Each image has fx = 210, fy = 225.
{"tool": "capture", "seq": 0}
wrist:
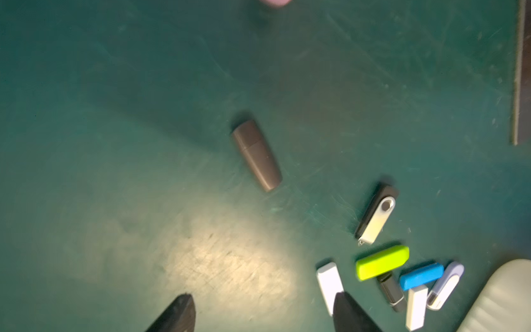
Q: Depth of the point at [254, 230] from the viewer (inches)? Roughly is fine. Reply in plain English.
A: Seen from the camera, the point at [254, 230] lies at a depth of 7 inches.
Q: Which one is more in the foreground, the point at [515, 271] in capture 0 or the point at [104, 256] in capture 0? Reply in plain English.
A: Measured from the camera, the closer of the point at [515, 271] in capture 0 and the point at [104, 256] in capture 0 is the point at [104, 256] in capture 0.
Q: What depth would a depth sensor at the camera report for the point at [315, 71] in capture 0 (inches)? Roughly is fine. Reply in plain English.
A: The range from the camera to the point at [315, 71] in capture 0 is 6 inches.
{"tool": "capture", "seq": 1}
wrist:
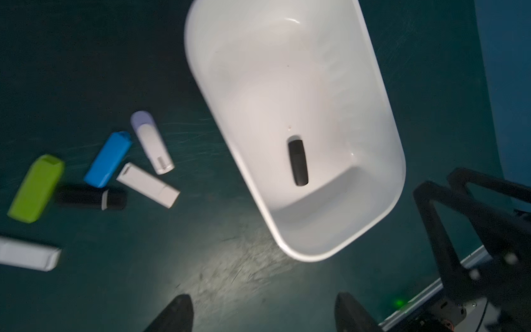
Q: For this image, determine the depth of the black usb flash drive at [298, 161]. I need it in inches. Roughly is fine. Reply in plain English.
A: The black usb flash drive at [298, 161] sits 10 inches from the camera.
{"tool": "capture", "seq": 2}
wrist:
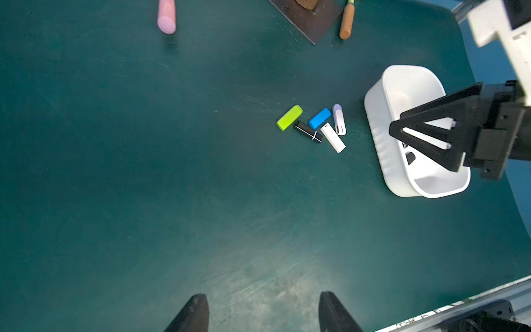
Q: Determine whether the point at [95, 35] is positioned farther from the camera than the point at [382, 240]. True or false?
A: false
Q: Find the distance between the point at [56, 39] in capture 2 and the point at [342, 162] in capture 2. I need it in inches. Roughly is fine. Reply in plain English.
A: The segment joining the point at [56, 39] in capture 2 and the point at [342, 162] in capture 2 has a length of 19 inches.
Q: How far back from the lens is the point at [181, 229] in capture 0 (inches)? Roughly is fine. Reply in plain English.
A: Relative to the camera, the point at [181, 229] in capture 0 sits at a depth of 7 inches.
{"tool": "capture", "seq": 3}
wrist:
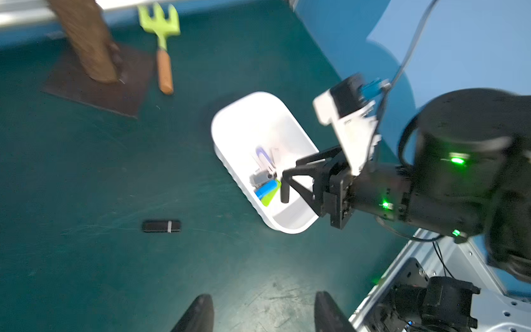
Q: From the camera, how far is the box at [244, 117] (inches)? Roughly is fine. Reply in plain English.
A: In this image, the depth of the box at [244, 117] is roughly 17 inches.
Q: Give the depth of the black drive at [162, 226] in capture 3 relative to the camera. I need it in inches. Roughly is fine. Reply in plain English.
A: The camera sees the black drive at [162, 226] in capture 3 at a depth of 14 inches.
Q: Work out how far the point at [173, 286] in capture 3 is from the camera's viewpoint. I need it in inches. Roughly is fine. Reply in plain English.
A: The camera sees the point at [173, 286] in capture 3 at a depth of 13 inches.
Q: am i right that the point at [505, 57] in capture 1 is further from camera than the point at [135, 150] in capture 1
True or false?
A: true
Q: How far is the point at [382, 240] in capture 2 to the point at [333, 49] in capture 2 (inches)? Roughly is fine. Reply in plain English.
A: The estimated distance from the point at [333, 49] in capture 2 to the point at [382, 240] in capture 2 is 15 inches.
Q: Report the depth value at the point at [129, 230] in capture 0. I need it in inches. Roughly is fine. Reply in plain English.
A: The point at [129, 230] in capture 0 has a depth from the camera of 6 inches.
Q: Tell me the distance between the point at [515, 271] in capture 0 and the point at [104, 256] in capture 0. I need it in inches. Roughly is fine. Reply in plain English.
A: The distance from the point at [515, 271] in capture 0 to the point at [104, 256] in capture 0 is 17 inches.
